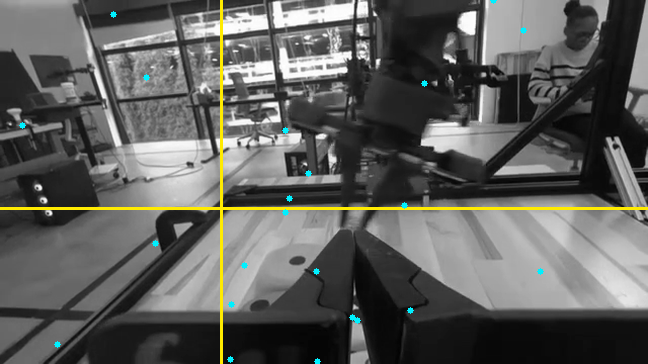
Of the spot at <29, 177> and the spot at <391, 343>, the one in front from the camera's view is the spot at <391, 343>.
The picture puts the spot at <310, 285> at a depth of 0.07 meters.
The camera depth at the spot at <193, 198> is 3.19 meters.
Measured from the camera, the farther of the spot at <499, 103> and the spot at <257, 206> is the spot at <499, 103>.
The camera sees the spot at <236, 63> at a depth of 4.34 meters.
